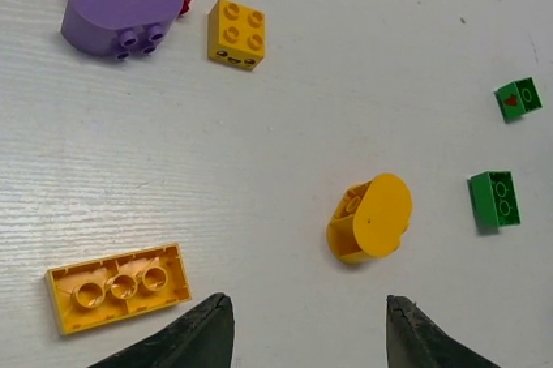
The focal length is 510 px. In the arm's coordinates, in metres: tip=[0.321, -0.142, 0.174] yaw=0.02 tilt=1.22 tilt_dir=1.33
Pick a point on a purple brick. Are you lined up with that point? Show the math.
Purple brick: at (123, 22)
Going straight down, the gripper lands at: (149, 339)
Error right in the image ≈ -0.039 m
Error up in the image ≈ 0.160 m
Image right, in the arm's axes = (cos(yaw), sin(yaw)) = (cos(0.02), sin(0.02)) = (1.000, 0.020)
Image up, in the arm's axes = (-sin(yaw), cos(yaw)) = (-0.020, 1.000)
Move = error right · image right + error up · image up = -0.039 · (1.000, 0.020) + 0.160 · (-0.020, 1.000) = (-0.042, 0.159) m
Target = tip + move = (0.321, -0.142) + (-0.042, 0.159) = (0.279, 0.017) m
Distance to move = √((-0.042)² + 0.159²) = 0.164 m
Lined up (within 0.02 m)? 0.164 ≥ 0.02, so no
